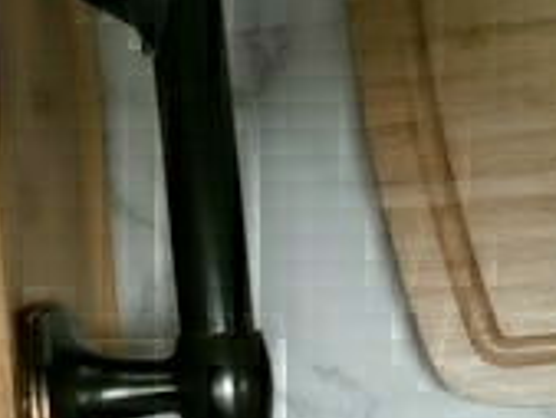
The point at (64, 330) vs the point at (64, 77), which is nearer the lens?
A) the point at (64, 330) B) the point at (64, 77)
Answer: A) the point at (64, 330)
Seen from the camera, which is farther off, the point at (14, 4) or the point at (245, 169)?
A) the point at (245, 169) B) the point at (14, 4)
Answer: A) the point at (245, 169)
Please determine whether the point at (396, 396) is closer to the camera than the point at (50, 159).
A) Yes B) No
Answer: B) No
How far from the camera would you say the point at (54, 357) is?
A) 15.4 centimetres B) 26.5 centimetres
Answer: B) 26.5 centimetres
